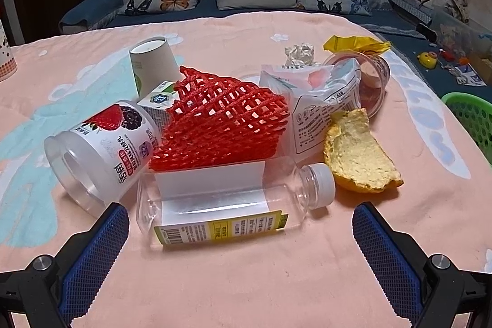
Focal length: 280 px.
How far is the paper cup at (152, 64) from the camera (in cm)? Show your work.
True size ~ 5.7 cm
Edge pixels: (133, 72), (174, 57)
Size in the image = sqrt((174 - 133)**2 + (72 - 57)**2) = 44 px
Depth = focal length * true size / size in the image = 280 * 5.7 / 44 = 36.3 cm
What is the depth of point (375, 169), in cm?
24.7
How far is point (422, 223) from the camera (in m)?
0.221
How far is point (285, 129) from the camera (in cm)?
24.1
